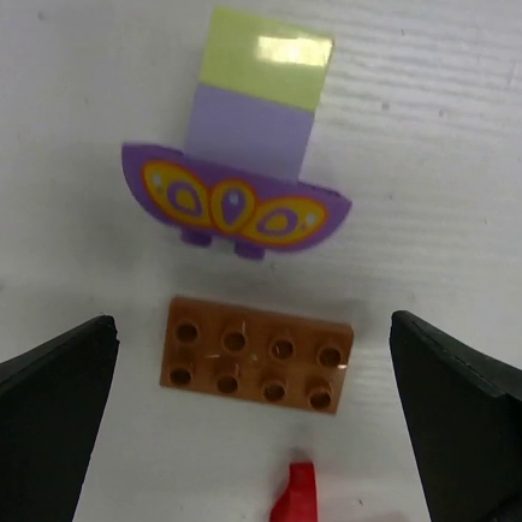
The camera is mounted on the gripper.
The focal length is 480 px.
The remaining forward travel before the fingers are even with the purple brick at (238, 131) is 0.024 m.
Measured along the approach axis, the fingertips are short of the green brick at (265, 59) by 0.035 m.
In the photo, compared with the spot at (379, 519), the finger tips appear higher.
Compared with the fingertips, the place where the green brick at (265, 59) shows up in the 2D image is higher.
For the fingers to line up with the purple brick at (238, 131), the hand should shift 0.003 m left.
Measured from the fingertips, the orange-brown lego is 0.016 m away.
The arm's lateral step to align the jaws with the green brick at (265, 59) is 0.004 m right.
